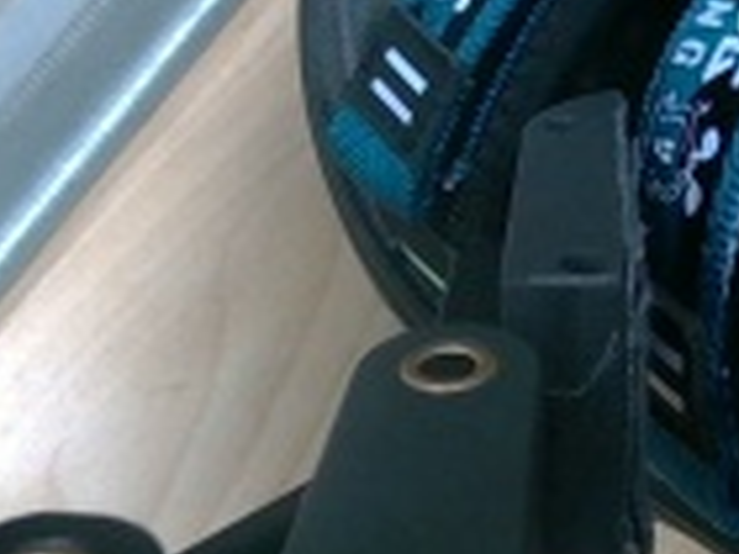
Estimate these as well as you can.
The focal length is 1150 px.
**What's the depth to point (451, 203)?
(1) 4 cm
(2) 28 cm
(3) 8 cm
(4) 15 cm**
(4)

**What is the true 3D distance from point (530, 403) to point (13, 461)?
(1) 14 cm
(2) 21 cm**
(2)

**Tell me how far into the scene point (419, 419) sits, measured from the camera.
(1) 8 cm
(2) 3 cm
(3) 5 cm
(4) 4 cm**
(1)

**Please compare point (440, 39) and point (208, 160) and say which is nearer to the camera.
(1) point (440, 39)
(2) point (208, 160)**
(1)

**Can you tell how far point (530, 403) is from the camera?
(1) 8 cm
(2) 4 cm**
(1)

